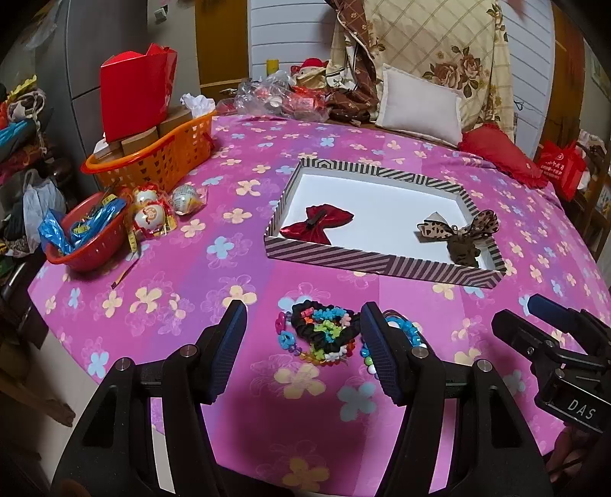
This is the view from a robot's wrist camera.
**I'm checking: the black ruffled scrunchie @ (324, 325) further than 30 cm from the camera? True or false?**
False

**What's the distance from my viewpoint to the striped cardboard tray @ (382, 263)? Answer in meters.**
0.259

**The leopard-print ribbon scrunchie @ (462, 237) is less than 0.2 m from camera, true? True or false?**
False

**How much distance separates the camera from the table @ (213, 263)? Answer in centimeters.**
28.6

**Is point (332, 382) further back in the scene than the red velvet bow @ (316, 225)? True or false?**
False

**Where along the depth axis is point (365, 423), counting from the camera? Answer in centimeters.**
15.8

